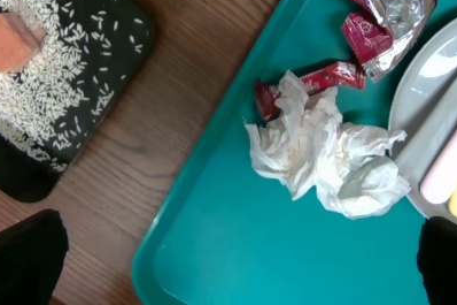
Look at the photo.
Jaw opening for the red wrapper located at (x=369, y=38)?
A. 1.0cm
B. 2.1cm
B
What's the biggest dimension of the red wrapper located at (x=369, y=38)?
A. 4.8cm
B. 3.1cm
B
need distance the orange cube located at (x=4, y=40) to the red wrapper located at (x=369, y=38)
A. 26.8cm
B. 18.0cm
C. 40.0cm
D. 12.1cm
A
